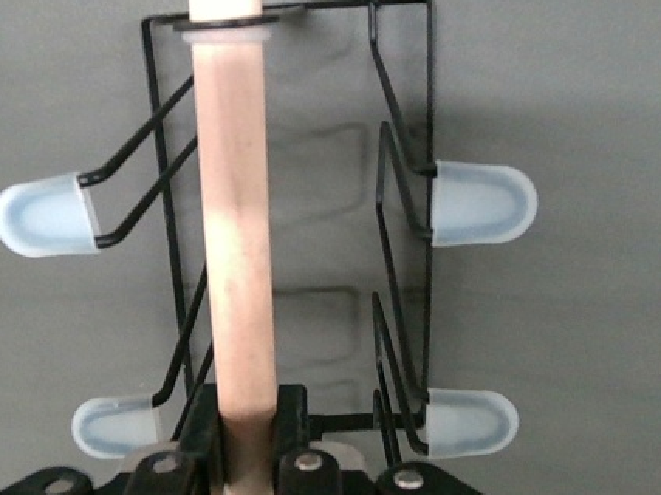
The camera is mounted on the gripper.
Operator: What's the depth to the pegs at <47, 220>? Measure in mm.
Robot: Depth: 131mm.
